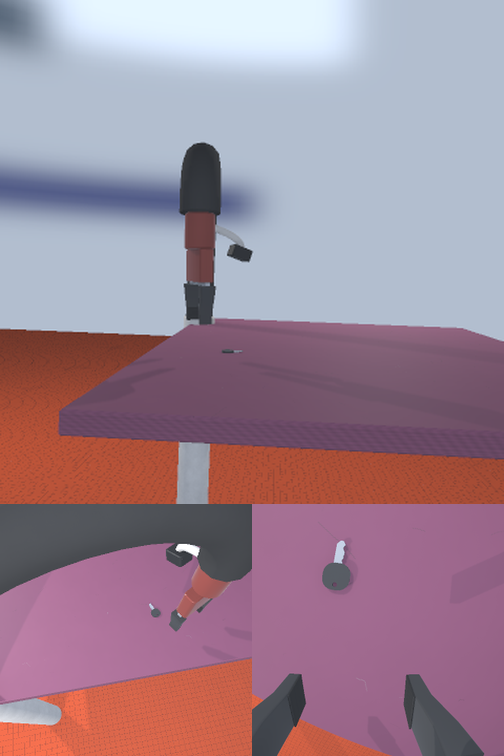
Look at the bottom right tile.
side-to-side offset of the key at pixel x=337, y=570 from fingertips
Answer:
Left by 1.6 cm
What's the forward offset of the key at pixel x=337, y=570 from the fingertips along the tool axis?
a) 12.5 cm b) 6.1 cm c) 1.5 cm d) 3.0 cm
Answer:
b
